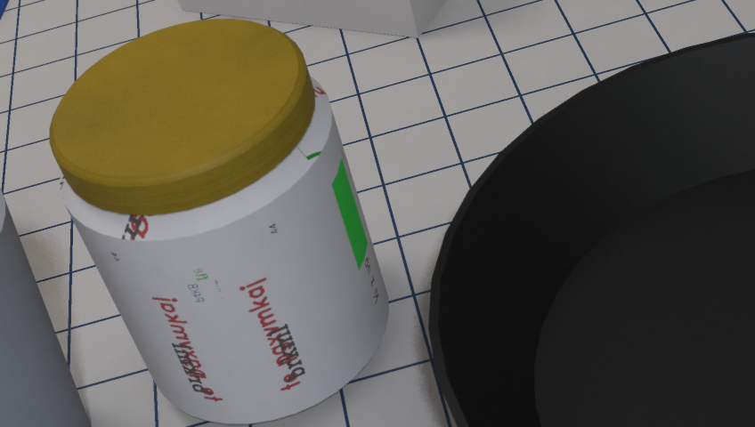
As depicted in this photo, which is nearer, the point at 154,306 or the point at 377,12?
the point at 154,306

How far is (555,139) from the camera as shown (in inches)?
17.83

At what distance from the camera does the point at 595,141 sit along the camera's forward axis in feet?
1.507

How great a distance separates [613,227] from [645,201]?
1.6cm

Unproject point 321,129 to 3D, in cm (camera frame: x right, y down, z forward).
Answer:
(-1.7, -2.6, 39.4)

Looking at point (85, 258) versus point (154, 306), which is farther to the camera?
point (85, 258)

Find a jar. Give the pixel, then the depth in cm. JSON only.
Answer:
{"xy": [223, 218], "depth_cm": 37.3}

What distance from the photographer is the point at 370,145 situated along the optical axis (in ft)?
1.760

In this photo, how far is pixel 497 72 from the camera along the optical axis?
555 millimetres

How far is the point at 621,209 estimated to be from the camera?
464 millimetres

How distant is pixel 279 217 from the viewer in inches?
15.01

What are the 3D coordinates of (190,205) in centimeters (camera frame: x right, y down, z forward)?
(-5.4, -0.2, 37.0)

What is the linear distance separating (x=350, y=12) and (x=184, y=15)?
9.9 cm

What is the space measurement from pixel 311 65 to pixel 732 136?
20.4cm

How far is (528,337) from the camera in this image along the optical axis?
42.8 cm

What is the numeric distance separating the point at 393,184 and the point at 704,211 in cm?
12.3

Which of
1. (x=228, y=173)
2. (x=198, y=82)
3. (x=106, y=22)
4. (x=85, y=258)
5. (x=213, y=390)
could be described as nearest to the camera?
(x=228, y=173)

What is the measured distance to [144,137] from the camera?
379 mm
